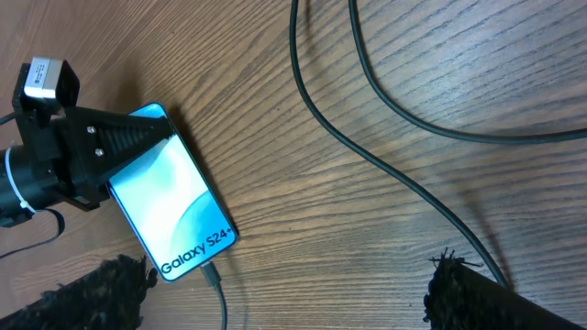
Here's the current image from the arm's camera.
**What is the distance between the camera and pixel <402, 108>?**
19.6 cm

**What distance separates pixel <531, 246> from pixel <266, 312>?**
22.6 cm

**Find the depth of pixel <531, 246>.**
17.3 cm

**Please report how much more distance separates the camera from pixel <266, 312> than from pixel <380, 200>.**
7.6 cm

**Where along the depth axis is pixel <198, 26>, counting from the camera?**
27.8 cm

